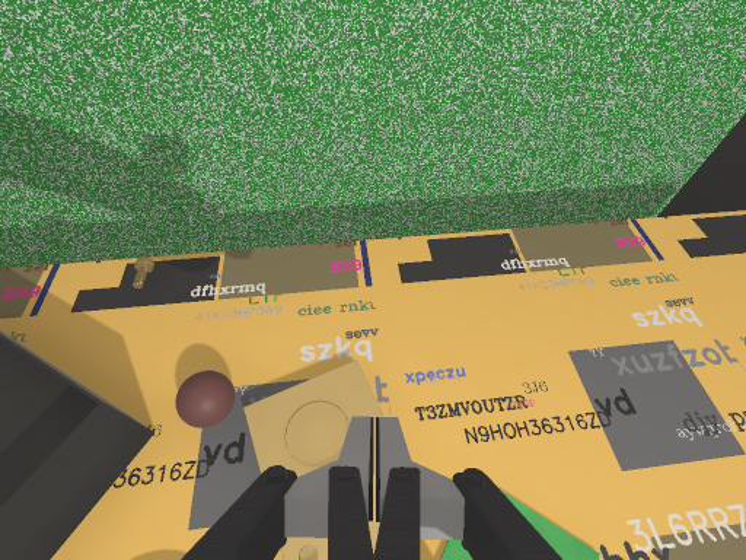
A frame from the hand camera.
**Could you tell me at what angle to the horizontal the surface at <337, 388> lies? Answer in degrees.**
0

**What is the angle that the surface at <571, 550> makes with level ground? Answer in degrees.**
0

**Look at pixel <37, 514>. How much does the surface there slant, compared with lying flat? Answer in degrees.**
90

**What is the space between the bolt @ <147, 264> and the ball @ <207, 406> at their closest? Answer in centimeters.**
12.1

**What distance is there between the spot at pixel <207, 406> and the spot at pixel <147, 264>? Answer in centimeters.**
17.1

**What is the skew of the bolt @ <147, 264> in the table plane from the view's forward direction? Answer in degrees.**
6

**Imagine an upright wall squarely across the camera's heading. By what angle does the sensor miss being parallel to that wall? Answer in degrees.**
54

